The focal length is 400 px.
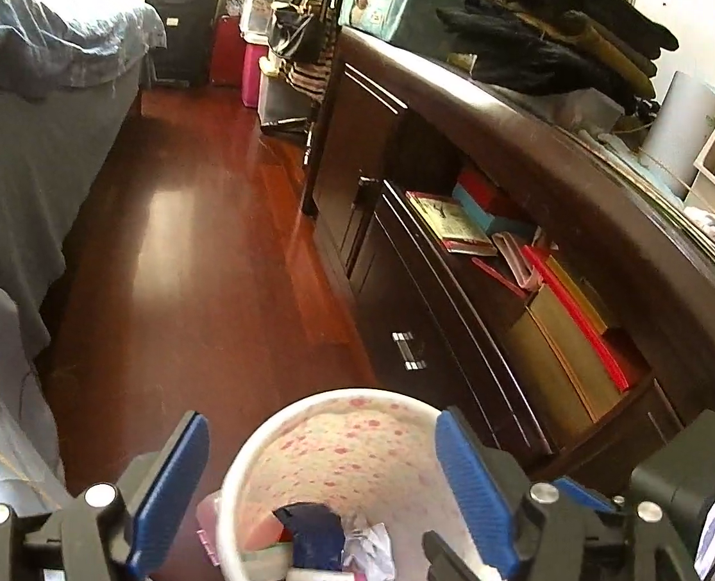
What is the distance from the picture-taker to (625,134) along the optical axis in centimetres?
51.2

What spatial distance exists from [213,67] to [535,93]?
7.458 feet

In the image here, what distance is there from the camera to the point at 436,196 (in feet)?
2.539

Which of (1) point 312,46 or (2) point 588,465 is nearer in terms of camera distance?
(2) point 588,465

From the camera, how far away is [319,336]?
3.027 ft

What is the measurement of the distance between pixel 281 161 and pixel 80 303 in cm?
103.0

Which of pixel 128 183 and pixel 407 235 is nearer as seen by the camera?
pixel 407 235

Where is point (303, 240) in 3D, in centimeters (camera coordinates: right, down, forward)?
(-16.2, -15.4, 118.5)

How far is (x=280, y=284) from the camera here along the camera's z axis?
1.017m

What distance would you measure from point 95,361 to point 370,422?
65.2 cm

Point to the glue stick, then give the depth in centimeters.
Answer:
(324, 580), 34.0 centimeters

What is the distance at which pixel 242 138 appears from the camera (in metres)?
1.644

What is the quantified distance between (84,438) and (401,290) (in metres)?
0.658

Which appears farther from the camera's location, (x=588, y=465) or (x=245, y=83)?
(x=245, y=83)

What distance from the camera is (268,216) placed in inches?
48.61

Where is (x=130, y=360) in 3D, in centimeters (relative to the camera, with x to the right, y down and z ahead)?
(-46.8, 14.1, 71.1)

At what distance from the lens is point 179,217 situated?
1107 millimetres

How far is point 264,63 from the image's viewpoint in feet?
5.383
